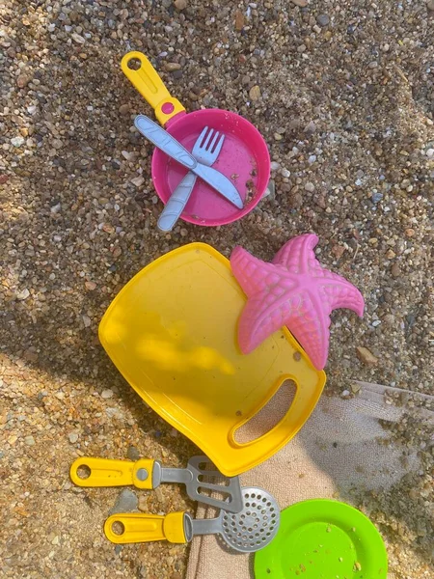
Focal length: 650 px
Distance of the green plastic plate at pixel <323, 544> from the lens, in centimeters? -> 65.5 cm
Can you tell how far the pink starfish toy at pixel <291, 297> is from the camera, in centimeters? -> 59.1 cm
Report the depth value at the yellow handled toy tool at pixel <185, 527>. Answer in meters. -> 0.629 m
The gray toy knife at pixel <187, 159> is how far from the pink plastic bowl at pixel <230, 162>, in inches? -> 2.5 in
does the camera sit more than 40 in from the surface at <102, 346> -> no
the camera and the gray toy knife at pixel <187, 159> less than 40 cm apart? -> no
